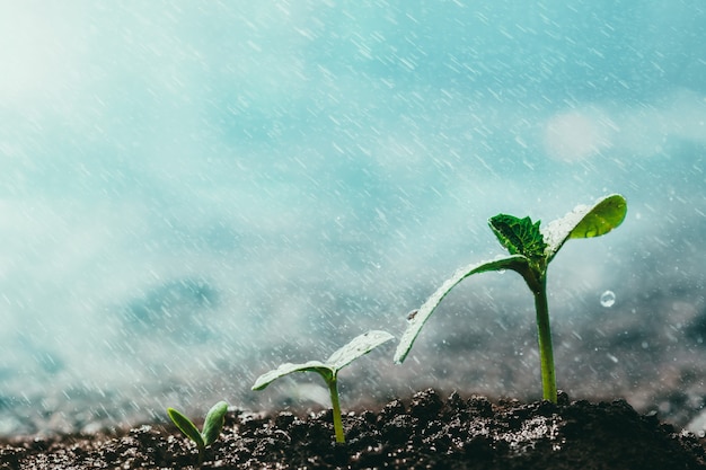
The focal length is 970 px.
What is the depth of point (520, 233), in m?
0.266
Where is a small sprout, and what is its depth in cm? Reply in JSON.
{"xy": [530, 268], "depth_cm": 26.3}
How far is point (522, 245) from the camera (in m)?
0.266
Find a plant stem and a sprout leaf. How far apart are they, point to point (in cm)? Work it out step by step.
Plant stem: pixel (545, 340), depth ≈ 26.4 cm
Sprout leaf: pixel (444, 290), depth ≈ 24.0 cm
Gap across the image ≈ 3.3 cm
Depth gap = 26.4 - 24.0 = 2.4 cm
Distance = √(gap across the image² + depth gap²) = √(3.3² + 2.4²) = 4.1 cm
